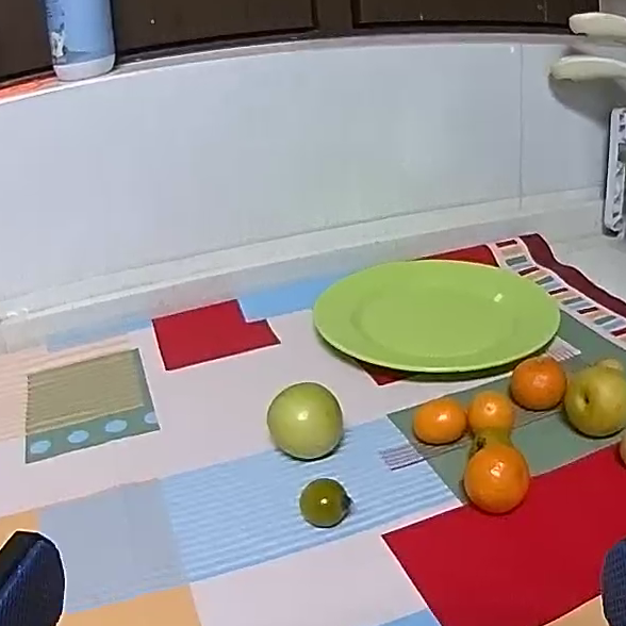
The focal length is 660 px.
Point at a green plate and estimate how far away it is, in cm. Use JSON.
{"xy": [437, 313], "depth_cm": 60.7}
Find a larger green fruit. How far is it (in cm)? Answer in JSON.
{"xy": [307, 424], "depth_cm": 41.7}
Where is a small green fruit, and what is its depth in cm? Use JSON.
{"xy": [325, 500], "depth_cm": 37.2}
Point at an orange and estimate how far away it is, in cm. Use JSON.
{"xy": [538, 380], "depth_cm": 45.5}
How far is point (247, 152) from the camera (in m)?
0.606
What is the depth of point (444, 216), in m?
0.713
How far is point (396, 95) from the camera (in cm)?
63.4
